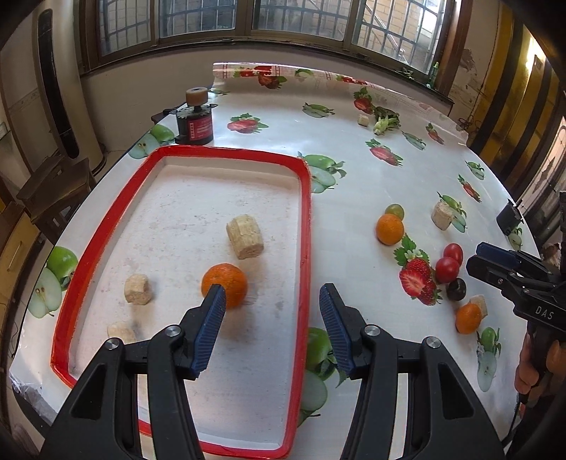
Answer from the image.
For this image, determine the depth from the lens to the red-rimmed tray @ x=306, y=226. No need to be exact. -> 20 centimetres from the camera.
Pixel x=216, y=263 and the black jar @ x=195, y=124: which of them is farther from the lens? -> It's the black jar @ x=195, y=124.
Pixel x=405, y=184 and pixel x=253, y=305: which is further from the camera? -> I think pixel x=405, y=184.
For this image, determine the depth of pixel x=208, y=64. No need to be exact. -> Roughly 101 centimetres from the viewpoint.
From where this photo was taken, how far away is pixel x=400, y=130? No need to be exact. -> Maybe 47 centimetres.
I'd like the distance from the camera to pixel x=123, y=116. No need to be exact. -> Close to 129 centimetres.
